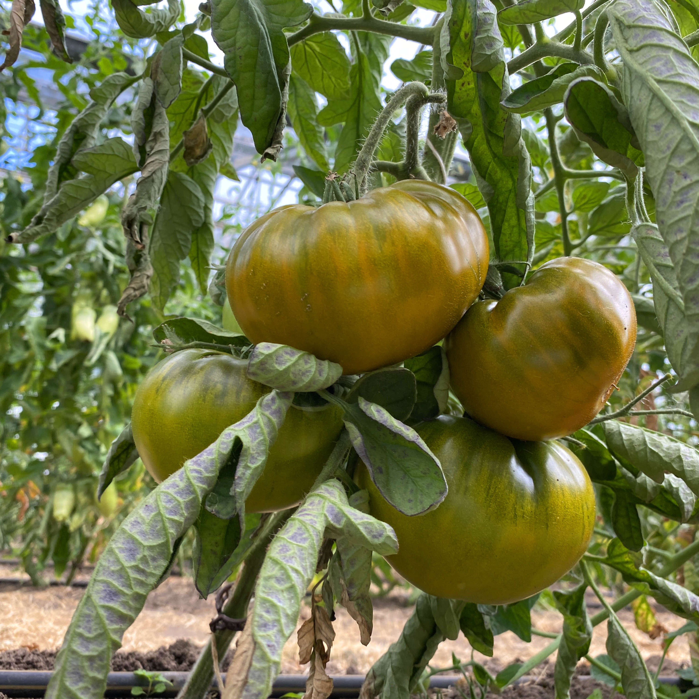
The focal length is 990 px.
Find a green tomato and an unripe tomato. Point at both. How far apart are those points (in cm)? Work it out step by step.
Green tomato: pixel (491, 516), depth ≈ 38.5 cm
Unripe tomato: pixel (360, 274), depth ≈ 35.8 cm
Gap in the image plane ≈ 10.6 cm
Depth gap = 38.5 - 35.8 = 2.7 cm
Straight-line distance = sqrt(gap in the image plane^2 + depth gap^2) = sqrt(10.6^2 + 2.7^2) = 10.9 cm
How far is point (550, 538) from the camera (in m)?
0.391
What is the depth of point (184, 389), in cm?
39.3
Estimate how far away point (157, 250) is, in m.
0.541
